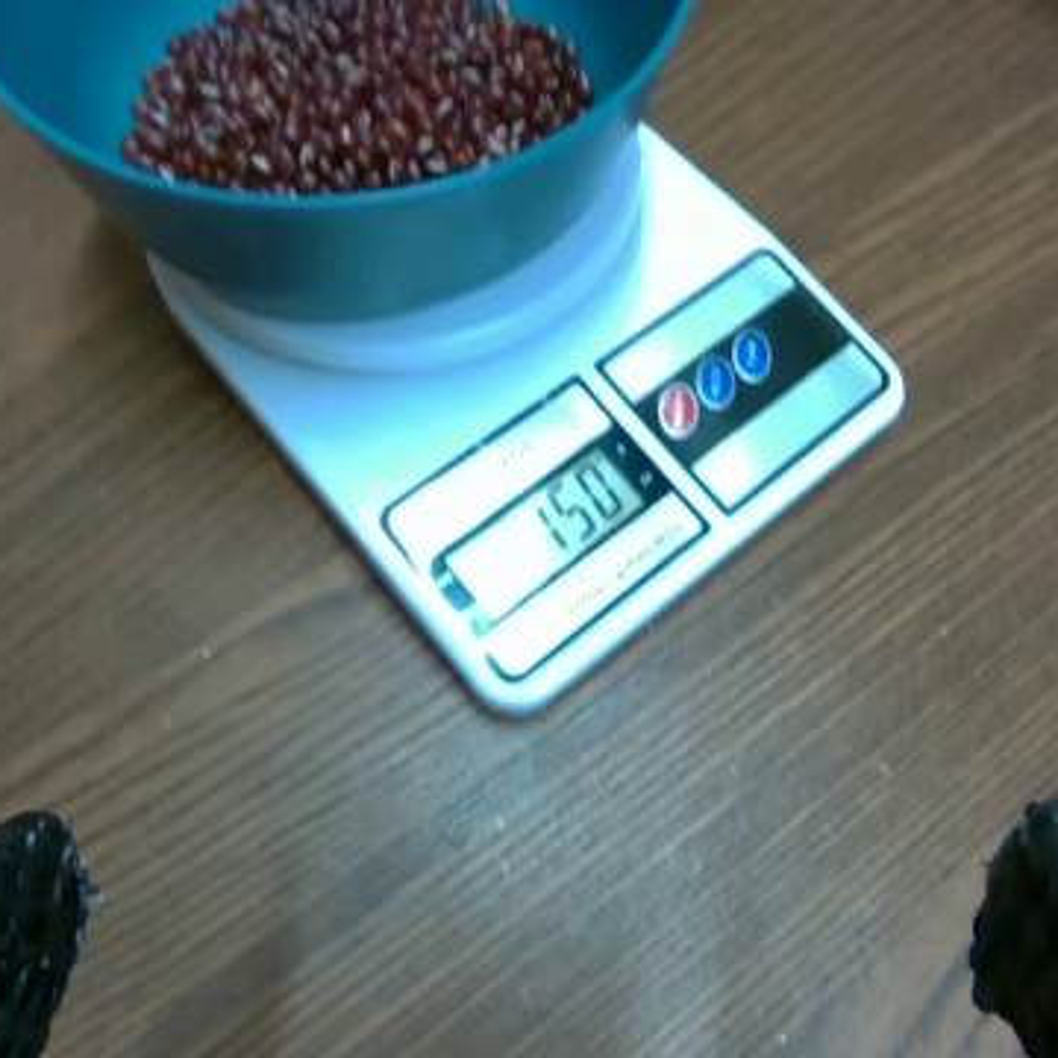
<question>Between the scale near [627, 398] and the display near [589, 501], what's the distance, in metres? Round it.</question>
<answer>About 0.03 metres</answer>
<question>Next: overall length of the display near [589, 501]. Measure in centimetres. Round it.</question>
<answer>About 5 centimetres</answer>
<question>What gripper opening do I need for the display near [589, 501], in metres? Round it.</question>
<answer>About 0.02 metres</answer>
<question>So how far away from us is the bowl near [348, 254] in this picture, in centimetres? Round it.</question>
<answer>About 20 centimetres</answer>
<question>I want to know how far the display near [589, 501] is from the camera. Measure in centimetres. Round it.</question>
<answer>About 25 centimetres</answer>
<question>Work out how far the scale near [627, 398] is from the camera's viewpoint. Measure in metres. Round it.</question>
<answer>About 0.26 metres</answer>
